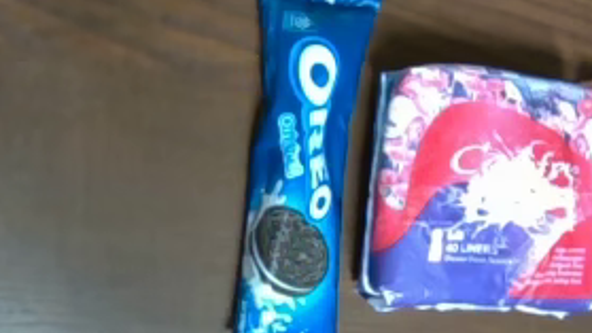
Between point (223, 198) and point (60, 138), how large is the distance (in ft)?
0.280

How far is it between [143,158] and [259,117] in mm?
64

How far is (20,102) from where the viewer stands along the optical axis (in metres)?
0.333

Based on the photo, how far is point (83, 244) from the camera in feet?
1.119

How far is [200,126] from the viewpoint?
14.16 inches

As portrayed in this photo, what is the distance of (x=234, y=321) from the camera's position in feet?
1.193

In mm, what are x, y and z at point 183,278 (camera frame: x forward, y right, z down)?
(356, -58, 59)

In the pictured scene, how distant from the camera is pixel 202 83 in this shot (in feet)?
1.182

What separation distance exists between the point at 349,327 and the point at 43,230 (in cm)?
17.2

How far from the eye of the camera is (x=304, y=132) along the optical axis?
0.343 m

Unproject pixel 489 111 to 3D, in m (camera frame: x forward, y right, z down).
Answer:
(0.346, 0.096, -0.027)

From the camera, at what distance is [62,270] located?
0.338 m

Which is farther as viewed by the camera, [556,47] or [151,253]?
[556,47]

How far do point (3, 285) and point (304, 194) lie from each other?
0.152 meters

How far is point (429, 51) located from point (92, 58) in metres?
0.184

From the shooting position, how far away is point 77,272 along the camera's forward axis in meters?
0.340

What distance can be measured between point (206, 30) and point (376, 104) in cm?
10.0

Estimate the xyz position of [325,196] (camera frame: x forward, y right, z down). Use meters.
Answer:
(0.347, 0.015, 0.016)

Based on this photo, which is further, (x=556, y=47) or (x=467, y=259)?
(x=556, y=47)

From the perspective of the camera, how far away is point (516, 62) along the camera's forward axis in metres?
0.418
